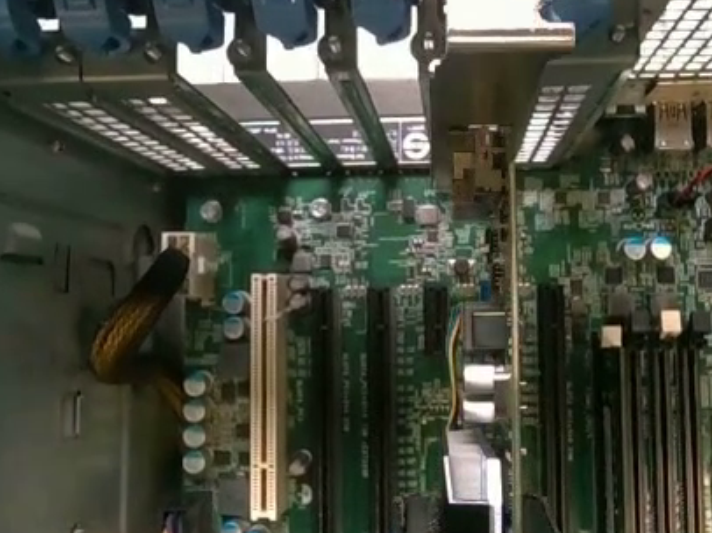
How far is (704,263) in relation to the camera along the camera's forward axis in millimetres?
239

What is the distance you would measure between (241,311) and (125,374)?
1.90 inches

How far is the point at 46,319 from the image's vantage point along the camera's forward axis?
19.5 centimetres

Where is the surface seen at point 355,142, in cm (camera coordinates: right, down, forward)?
(0.0, -3.9, 22.0)

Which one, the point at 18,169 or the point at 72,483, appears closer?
the point at 18,169

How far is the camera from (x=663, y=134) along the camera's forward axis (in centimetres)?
22.9

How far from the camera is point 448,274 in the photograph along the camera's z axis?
253 millimetres

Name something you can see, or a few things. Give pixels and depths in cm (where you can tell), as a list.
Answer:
- gpu (509, 339)
- green motherboard (702, 270): 23.9 cm

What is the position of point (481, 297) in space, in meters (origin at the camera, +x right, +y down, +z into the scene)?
(0.046, 0.011, 0.249)

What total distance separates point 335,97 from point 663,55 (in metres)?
0.098

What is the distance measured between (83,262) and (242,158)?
0.201ft

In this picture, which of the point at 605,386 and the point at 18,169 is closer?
the point at 18,169

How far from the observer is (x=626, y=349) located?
0.232 m

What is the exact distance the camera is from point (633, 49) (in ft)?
0.468

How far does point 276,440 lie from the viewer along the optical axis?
0.805 feet

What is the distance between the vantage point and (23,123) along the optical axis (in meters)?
0.185

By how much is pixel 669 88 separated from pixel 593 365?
3.90 inches

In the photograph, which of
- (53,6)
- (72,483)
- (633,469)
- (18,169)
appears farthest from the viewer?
(633,469)
